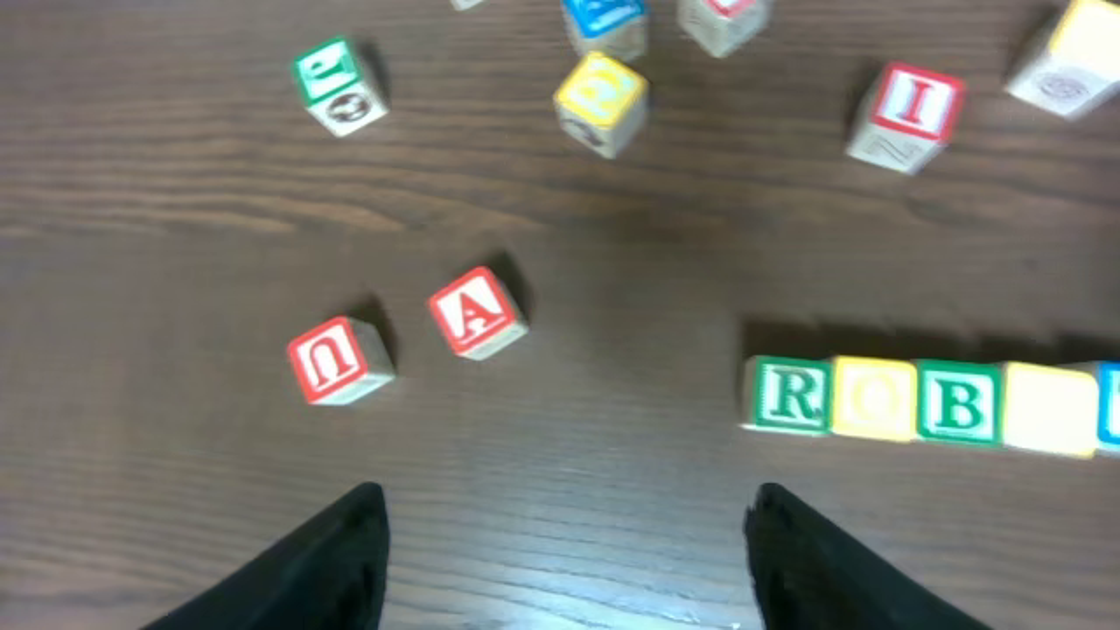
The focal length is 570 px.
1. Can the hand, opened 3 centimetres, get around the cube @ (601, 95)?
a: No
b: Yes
a: No
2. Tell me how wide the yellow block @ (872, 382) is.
3.0 centimetres
